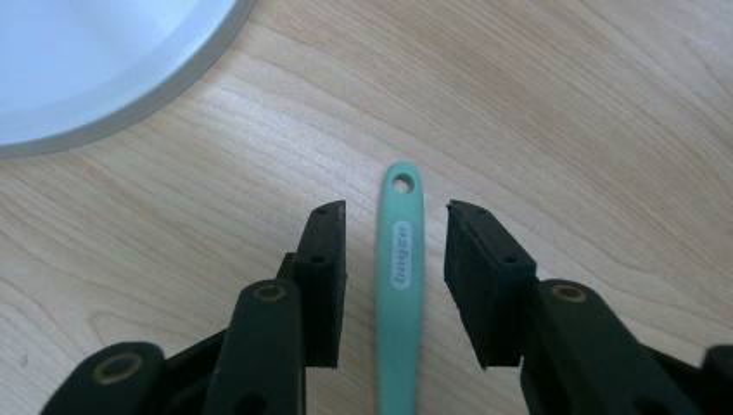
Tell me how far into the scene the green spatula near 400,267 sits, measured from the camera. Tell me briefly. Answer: 13.8 cm or so.
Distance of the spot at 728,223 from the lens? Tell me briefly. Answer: Close to 15.1 cm.
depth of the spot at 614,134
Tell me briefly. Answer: Looks like 15.3 cm.
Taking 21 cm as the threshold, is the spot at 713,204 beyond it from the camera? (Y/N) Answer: N.
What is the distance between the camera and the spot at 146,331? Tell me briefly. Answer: 13.6 cm, roughly.
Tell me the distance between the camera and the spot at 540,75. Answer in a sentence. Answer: I'd estimate 15.4 cm.
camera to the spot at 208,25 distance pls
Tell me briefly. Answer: About 13.9 cm from the camera.
